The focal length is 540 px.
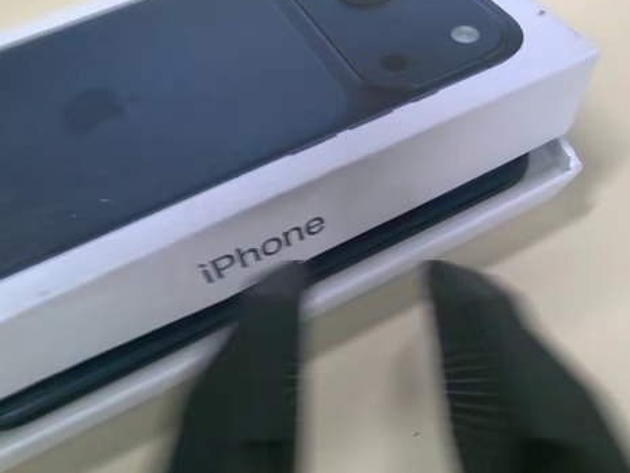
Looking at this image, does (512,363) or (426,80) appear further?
(426,80)

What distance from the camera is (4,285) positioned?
0.090 meters

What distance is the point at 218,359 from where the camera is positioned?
0.071 meters

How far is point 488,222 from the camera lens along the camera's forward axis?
131 mm

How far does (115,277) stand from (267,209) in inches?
1.13

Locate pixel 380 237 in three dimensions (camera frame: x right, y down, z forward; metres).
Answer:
(0.015, 0.000, 0.120)

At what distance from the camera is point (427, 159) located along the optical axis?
10.8 cm

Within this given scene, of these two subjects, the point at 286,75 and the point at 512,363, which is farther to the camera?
the point at 286,75

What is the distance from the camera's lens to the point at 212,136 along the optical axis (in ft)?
0.341

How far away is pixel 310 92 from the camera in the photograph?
10.8 cm

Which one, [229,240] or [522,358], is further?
[229,240]

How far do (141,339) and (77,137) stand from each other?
1.69 inches

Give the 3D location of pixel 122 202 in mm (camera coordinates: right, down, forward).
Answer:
(-35, -6, 97)

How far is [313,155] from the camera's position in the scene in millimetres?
100

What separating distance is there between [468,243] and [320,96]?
61 millimetres

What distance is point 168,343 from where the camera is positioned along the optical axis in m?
0.111

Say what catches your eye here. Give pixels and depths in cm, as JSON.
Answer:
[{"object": "phone", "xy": [447, 205], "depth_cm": 12.5}, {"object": "white box", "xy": [557, 170], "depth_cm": 13.3}]

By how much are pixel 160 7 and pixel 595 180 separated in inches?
5.05
